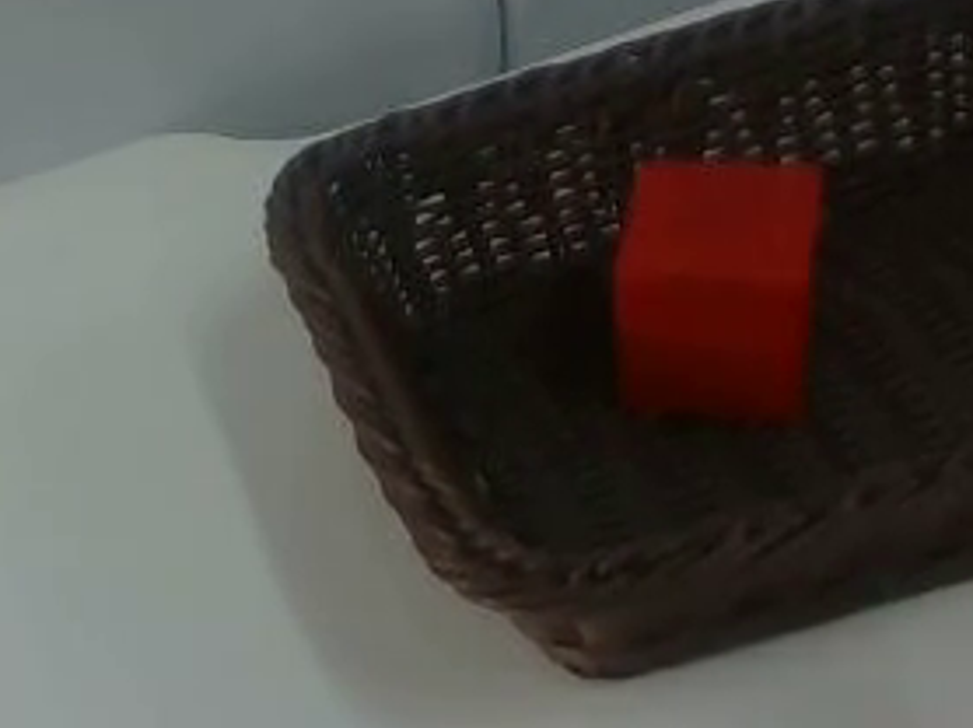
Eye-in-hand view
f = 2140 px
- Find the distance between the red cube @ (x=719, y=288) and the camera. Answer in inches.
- Roughly 21.9 inches
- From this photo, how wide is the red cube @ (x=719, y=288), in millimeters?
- Roughly 49 millimeters
